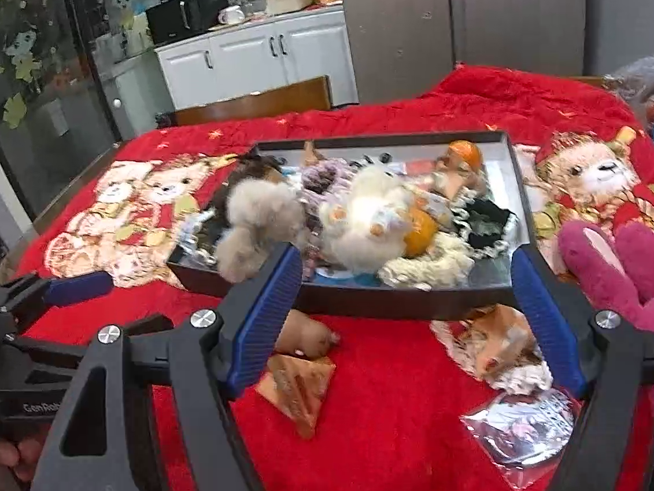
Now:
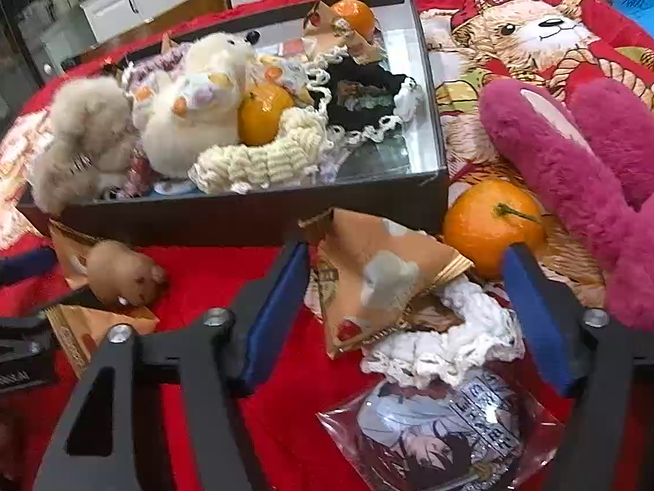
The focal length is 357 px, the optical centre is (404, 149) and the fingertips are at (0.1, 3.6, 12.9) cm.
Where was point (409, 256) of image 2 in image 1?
[524, 327]
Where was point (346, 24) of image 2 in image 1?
[467, 166]
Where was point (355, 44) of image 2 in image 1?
[472, 181]
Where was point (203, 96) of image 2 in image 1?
[394, 225]
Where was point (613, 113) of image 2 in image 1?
[639, 246]
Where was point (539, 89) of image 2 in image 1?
[595, 224]
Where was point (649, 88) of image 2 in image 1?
out of view
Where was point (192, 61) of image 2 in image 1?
[362, 186]
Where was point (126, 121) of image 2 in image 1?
[303, 222]
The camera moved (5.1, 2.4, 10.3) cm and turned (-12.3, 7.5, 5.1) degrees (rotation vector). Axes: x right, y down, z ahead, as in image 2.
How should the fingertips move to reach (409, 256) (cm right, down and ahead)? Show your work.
In image 1: (524, 327)
Lens distortion: too large to triangulate
Depth by eye ≈ 10.5 cm
Right of the camera = (x − centre x) × depth ÷ focal length = (409 − 404) × 10.5 ÷ 357 = 0.1 cm
Down from the camera = (y − centre y) × depth ÷ focal length = (256 − 149) × 10.5 ÷ 357 = 3.1 cm
From the fingertips = (right, down, depth) − fingertips = (0.1, 3.1, 10.5) − (0.1, 3.6, 12.9) = (0.0, -0.5, -2.4) cm
If I closed now, would that point be between the fingertips? maybe
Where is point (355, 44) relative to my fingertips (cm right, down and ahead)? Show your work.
In image 1: (472, 181)
Lens distortion: small
Without the rotation = (472, 181) rotated by (12.3, -7.5, -5.1) degrees = (424, 100)
Parallax in x = 424 − 355 = 69 px
Pixels from centre = 424 − 404 = 20 px
Depth = (focal length × move right − pixels from centre × move ahead) ÷ parallax = (357 × 5.1 − 20 × 10.3) ÷ 69 = (1820.7 − 206) ÷ 69 = 1614.7 ÷ 69 = 23.4 cm
Right of the camera ≈ -3.3 cm
Down from the camera ≈ -7.2 cm
From the fingertips = (right, down, depth) − fingertips = (-3.3, -7.2, 23.4) − (0.1, 3.6, 12.9) = (-3.4, -10.8, 10.5) cm
If I closed now, would that point be between the fingertips? no
